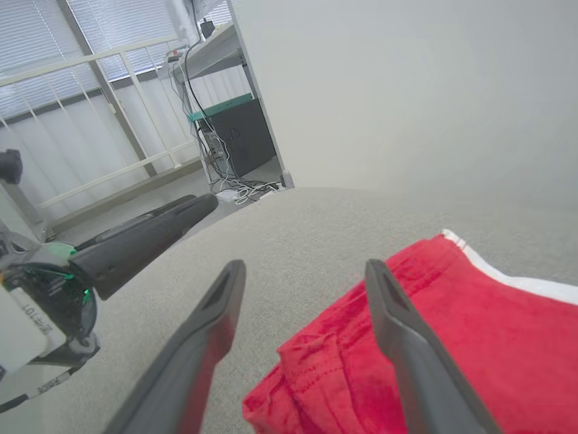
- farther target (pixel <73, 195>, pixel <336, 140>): pixel <73, 195>
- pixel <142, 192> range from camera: 10.1 feet
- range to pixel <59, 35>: 8.5 feet
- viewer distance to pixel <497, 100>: 1.8 feet
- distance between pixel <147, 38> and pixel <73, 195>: 5.4 feet
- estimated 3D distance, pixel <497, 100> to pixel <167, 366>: 2.2 feet
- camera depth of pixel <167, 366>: 0.2 feet
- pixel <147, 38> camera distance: 9.6 feet
